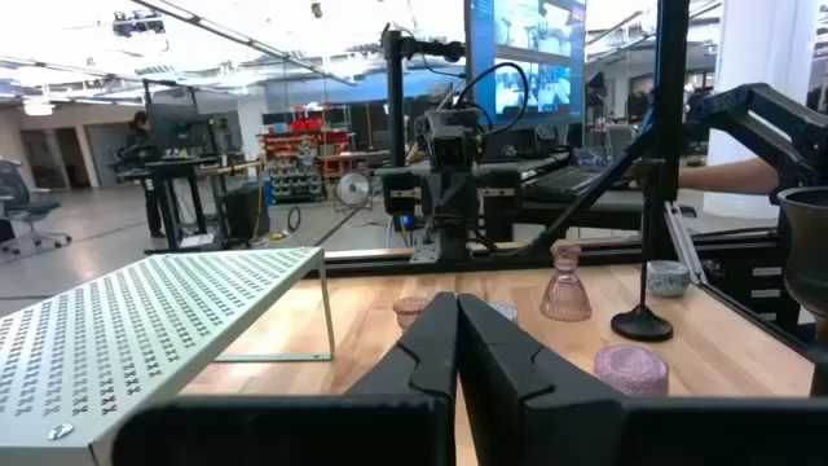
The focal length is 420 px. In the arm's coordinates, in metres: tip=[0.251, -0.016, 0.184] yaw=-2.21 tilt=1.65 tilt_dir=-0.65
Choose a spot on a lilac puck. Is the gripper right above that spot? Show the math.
Lilac puck: at (630, 368)
Spot straight below the gripper: below the image
Offset right in the image ≈ 0.168 m
Offset up in the image ≈ 0.233 m
Image right, in the arm's axes = (cos(yaw), sin(yaw)) = (cos(-2.21), sin(-2.21)) = (-0.597, -0.803)
Image up, in the arm's axes = (-sin(yaw), cos(yaw)) = (0.803, -0.597)
Move = offset right × image right + offset up × image up = 0.168 × (-0.597, -0.803) + 0.233 × (0.803, -0.597) = (0.087, -0.274) m
New position = tip + move = (0.251, -0.016) + (0.087, -0.274) = (0.338, -0.290) m
Distance to move = √(0.087² + (-0.274)²) = 0.287 m
Lined up (within 0.02 m)? 0.287 ≥ 0.02, so no
